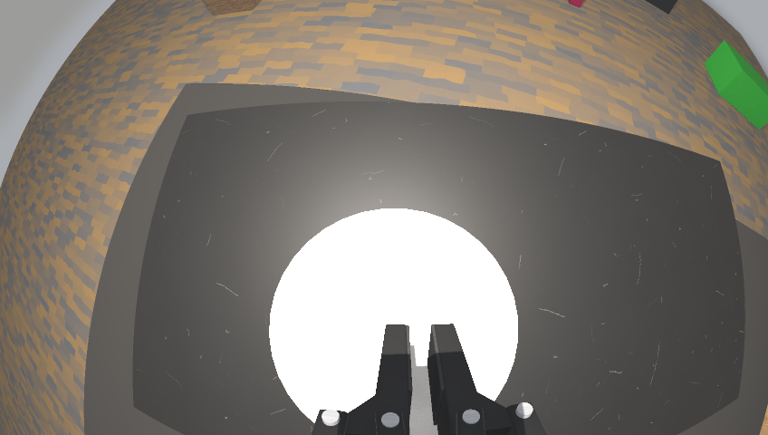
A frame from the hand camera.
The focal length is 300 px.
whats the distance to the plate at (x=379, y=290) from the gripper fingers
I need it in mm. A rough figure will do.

Estimated at 72 mm.

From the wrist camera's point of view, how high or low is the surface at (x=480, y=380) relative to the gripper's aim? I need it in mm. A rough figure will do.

That's 56 mm down, gripper frame.

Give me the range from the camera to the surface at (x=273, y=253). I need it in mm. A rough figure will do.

192 mm or so.

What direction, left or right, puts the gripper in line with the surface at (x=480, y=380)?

Right.

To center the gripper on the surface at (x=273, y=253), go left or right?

Left for the surface at (x=273, y=253).

